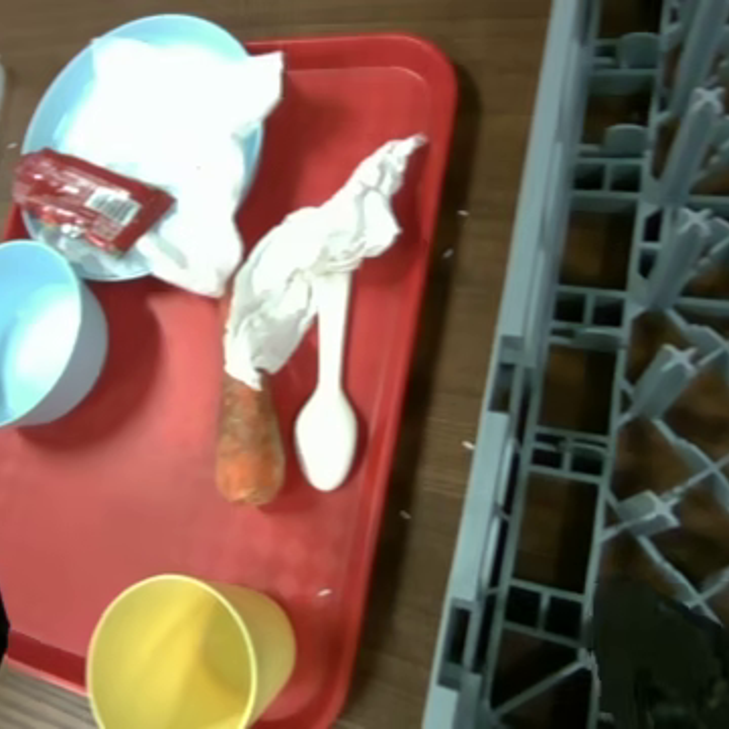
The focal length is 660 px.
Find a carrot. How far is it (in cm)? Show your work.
Pixel: (248, 456)
Edge pixels: (251, 389), (251, 505)
Apparent span = 505 - 389 = 116 px
Real span ≈ 5.9 cm
Depth = focal length × real span / apparent span = 660 × 5.9 / 116 = 33.6 cm
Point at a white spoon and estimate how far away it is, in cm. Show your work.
Pixel: (325, 424)
Edge pixels: (327, 276), (327, 491)
Apparent span = 491 - 276 = 215 px
Real span ≈ 11.8 cm
Depth = focal length × real span / apparent span = 660 × 11.8 / 215 = 36.2 cm
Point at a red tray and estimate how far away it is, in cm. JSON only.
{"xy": [71, 503], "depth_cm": 39.9}
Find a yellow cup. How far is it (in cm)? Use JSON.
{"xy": [193, 638], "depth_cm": 31.2}
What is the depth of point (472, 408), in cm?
33.6
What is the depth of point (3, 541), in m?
0.408
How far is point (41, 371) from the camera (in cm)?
43.1
